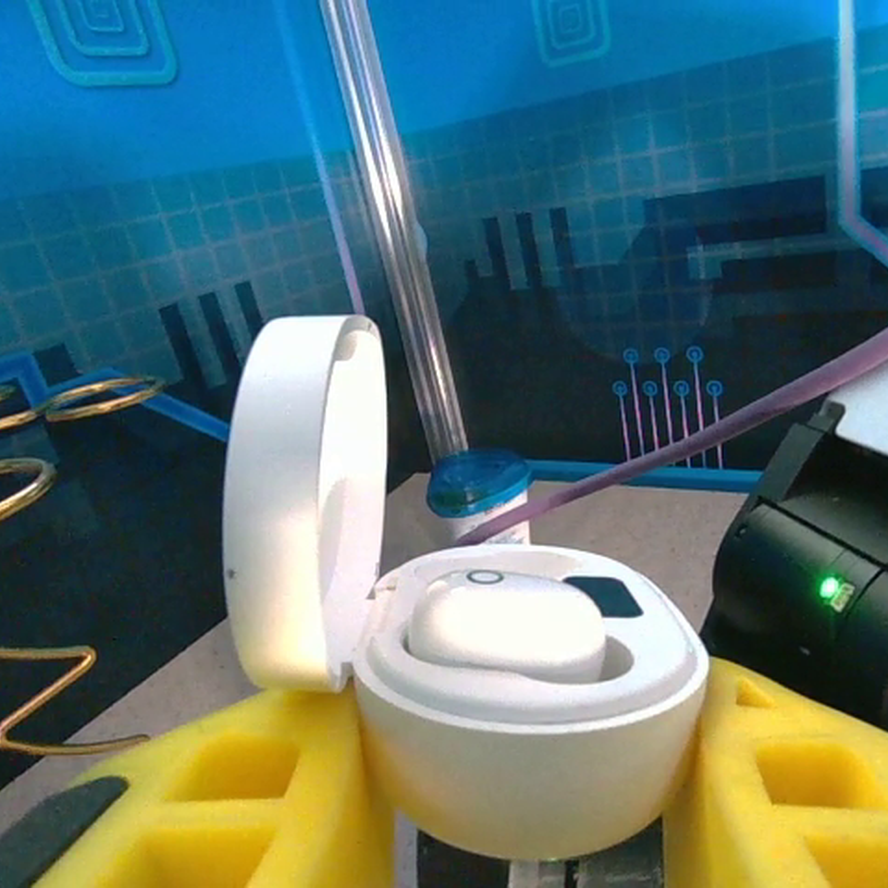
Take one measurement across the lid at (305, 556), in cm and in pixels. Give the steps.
Real span ≈ 3.5 cm
Endpoints: (305, 317), (305, 689)
Apparent span = 689 − 317 = 372 px
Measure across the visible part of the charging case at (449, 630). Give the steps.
Real span ≈ 5.4 cm
Endpoints: (231, 427), (653, 819)
Apparent span = √((653 − 231)² + (819 − 427)²) = 576 px
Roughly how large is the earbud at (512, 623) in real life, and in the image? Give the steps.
Real span ≈ 2.0 cm
Endpoints: (414, 609), (606, 638)
Apparent span = √((606 − 414)² + (638 − 609)²) = 194 px
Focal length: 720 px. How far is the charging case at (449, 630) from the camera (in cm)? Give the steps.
Depth = focal length × real span ÷ apparent span = 720 × 5.4 ÷ 576 = 6.8 cm
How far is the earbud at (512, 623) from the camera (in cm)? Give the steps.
Depth = focal length × real span ÷ apparent span = 720 × 2.0 ÷ 194 = 7.4 cm
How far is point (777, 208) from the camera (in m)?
0.675
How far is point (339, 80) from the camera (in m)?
0.805
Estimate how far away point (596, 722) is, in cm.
6.3
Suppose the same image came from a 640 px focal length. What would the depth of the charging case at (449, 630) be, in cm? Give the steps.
Depth = focal length × real span ÷ apparent span = 640 × 5.4 ÷ 576 = 6.0 cm
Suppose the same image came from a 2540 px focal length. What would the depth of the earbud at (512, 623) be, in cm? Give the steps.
Depth = focal length × real span ÷ apparent span = 2540 × 2.0 ÷ 194 = 26.2 cm
